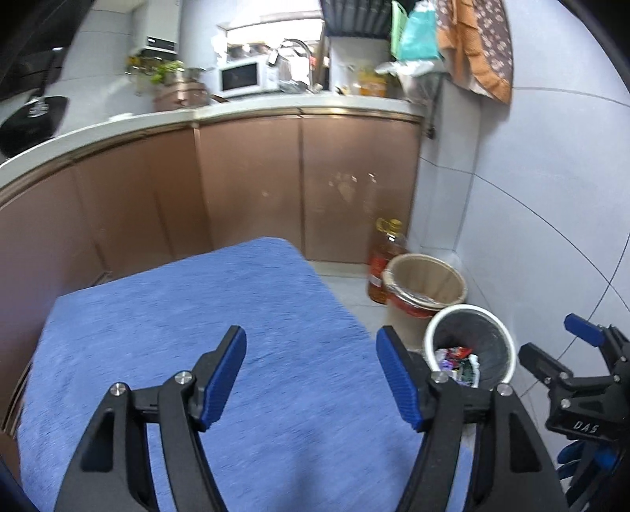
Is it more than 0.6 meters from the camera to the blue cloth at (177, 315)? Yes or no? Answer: No
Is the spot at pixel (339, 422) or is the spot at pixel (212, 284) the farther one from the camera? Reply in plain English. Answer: The spot at pixel (212, 284) sits farther back.
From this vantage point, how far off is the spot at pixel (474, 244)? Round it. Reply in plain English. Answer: 0.66 meters or so.
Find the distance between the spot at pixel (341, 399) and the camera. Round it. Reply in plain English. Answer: It's roughly 0.23 meters from the lens.
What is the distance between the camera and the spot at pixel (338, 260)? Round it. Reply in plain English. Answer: Approximately 1.10 meters.
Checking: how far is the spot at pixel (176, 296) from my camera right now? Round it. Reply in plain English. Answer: It's roughly 0.35 meters from the lens.
